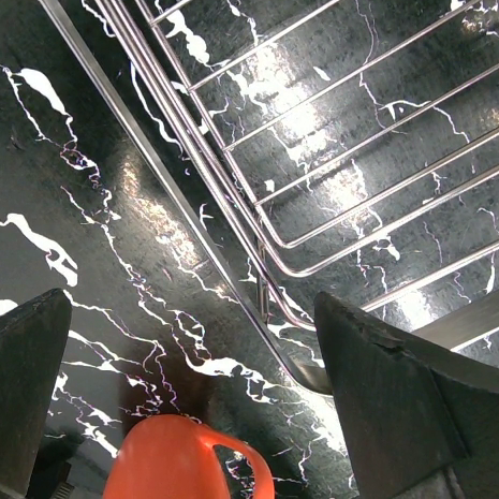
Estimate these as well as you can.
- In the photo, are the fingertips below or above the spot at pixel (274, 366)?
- above
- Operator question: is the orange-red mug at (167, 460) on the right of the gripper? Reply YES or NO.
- NO
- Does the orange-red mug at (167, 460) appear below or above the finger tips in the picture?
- below
